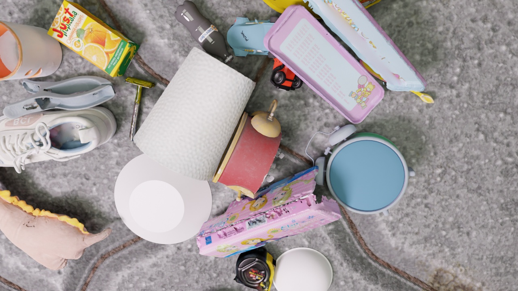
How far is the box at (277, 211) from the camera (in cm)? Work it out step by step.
Opposite edges: (200, 253), (334, 200)
True size: about 23.2 cm
Size in pixels = sqrt((334 - 200)^2 + (253 - 200)^2) = 144 px
Focal length: about 370 px
Distance = focal length * true size / size in pixels = 370 * 23.2 / 144 = 59.6 cm
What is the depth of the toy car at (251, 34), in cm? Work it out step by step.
Opposite edges: (234, 55), (277, 17)
True size: about 8.3 cm
Size in pixels = sqrt((277 - 234)^2 + (55 - 17)^2) = 57 px
Distance = focal length * true size / size in pixels = 370 * 8.3 / 57 = 53.9 cm
